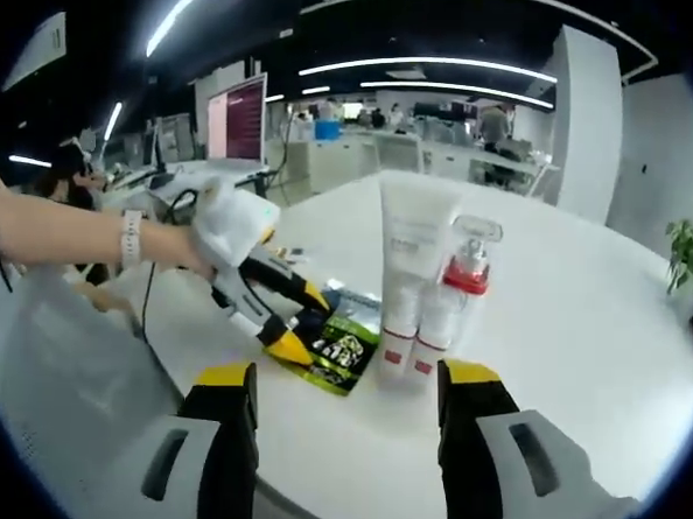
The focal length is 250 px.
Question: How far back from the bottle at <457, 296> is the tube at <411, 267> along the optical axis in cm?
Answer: 2.8

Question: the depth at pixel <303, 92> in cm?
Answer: 414.6

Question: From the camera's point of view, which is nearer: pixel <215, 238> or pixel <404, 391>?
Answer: pixel <215, 238>

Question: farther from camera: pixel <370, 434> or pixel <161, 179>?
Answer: pixel <161, 179>

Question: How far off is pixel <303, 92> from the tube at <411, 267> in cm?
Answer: 529.1

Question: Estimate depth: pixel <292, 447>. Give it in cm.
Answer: 17.0

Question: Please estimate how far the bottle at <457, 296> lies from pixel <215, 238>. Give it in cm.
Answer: 20.0

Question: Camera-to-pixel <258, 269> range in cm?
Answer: 27.2

